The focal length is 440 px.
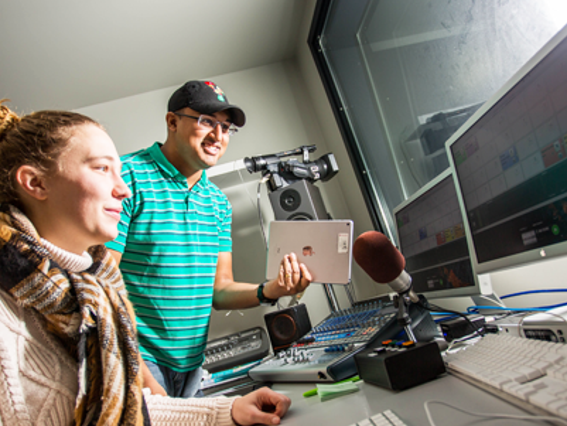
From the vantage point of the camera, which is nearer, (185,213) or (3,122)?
(3,122)

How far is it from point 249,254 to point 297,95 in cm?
112

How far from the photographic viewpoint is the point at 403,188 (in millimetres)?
2101

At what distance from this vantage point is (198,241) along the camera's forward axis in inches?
71.9

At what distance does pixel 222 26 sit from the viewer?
8.24ft

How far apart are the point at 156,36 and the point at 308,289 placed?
1.70m

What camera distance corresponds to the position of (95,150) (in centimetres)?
93

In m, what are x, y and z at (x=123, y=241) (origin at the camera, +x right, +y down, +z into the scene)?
(-0.58, 0.10, 1.58)

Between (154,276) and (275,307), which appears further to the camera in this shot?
(275,307)

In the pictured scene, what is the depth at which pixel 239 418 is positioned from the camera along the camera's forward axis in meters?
0.89

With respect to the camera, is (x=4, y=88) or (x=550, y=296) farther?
(x=4, y=88)

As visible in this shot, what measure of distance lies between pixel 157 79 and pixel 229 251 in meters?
1.41

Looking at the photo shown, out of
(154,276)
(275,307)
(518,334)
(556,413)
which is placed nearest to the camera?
(556,413)

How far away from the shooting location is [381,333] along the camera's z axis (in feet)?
3.64

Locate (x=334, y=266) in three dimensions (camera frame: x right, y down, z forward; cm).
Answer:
(16, 17, 141)

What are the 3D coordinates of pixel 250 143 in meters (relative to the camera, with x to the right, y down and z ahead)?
(-0.21, -0.44, 2.87)

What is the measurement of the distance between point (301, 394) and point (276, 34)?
2.28m

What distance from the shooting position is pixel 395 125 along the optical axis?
209 cm

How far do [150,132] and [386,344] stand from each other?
2325 mm

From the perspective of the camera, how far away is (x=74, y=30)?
2223 millimetres

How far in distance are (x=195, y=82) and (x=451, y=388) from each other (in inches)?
63.5

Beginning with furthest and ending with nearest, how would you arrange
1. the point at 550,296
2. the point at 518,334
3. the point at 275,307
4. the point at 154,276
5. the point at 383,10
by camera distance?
the point at 275,307, the point at 383,10, the point at 154,276, the point at 550,296, the point at 518,334

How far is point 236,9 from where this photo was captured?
2421 millimetres
